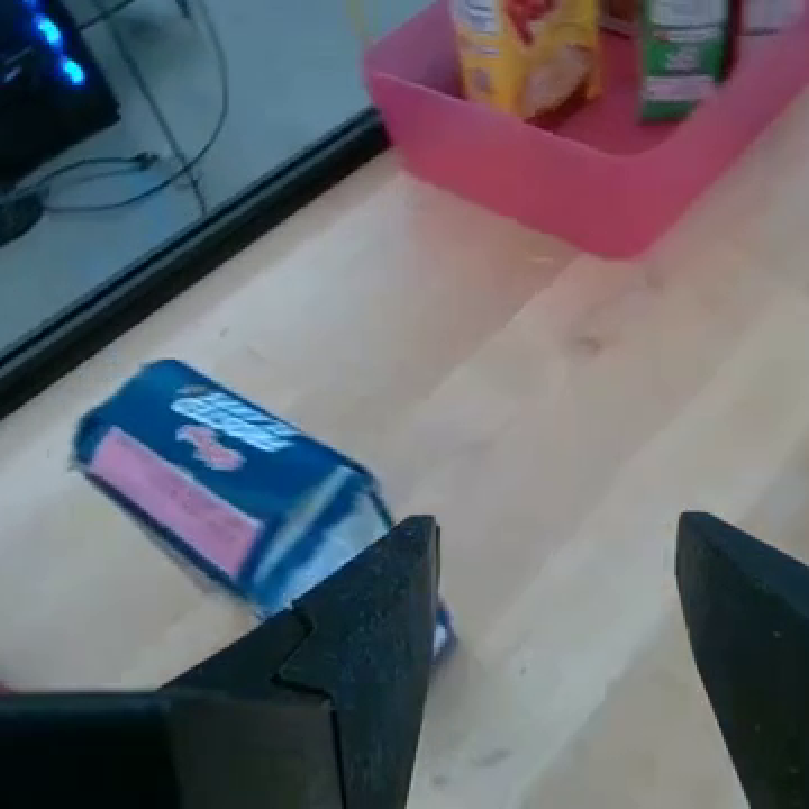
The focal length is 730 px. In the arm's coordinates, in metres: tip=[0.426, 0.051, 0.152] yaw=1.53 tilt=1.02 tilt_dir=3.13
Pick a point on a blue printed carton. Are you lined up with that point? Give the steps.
Blue printed carton: at (248, 495)
Spot straight below the gripper: (551, 773)
Offset right in the picture ≈ -0.066 m
Offset up in the picture ≈ 0.035 m
Picture right, in the arm's axes = (cos(yaw), sin(yaw)) = (cos(1.53), sin(1.53)) = (0.041, 0.999)
Picture up, in the arm's axes = (-sin(yaw), cos(yaw)) = (-0.999, 0.041)
Move = offset right × picture right + offset up × picture up = -0.066 × (0.041, 0.999) + 0.035 × (-0.999, 0.041) = (-0.038, -0.064) m
Target = tip + move = (0.426, 0.051) + (-0.038, -0.064) = (0.388, -0.013) m
Distance to move = √((-0.038)² + (-0.064)²) = 0.074 m
Lined up (within 0.02 m)? 0.074 ≥ 0.02, so no
